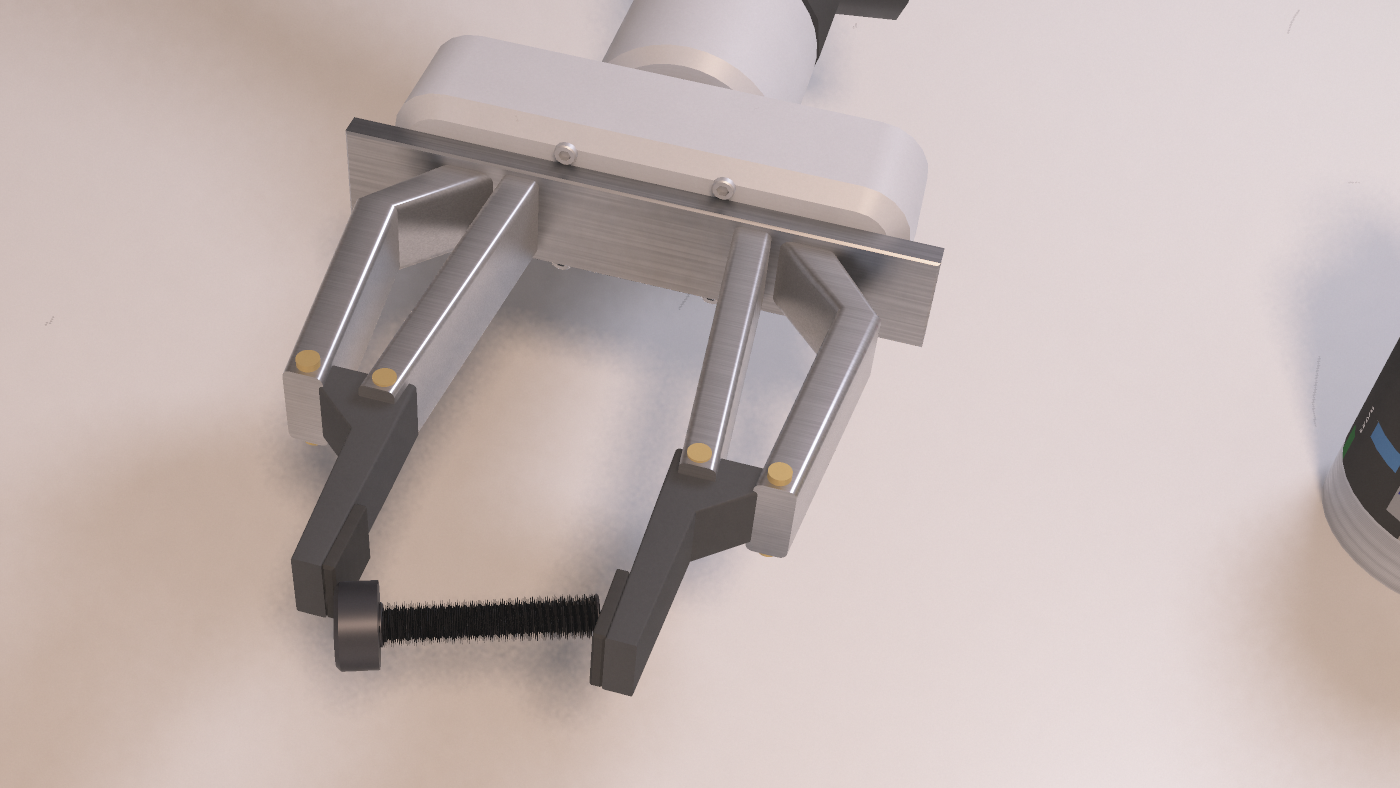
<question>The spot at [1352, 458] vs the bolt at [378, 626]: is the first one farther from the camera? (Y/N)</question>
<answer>Y</answer>
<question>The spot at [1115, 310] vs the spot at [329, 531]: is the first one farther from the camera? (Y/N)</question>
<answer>Y</answer>
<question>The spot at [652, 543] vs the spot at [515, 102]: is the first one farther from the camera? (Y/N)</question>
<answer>N</answer>
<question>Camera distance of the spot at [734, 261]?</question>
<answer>37.3cm</answer>
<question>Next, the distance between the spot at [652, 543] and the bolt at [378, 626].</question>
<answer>4.9cm</answer>
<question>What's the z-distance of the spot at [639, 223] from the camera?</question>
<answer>38.7cm</answer>
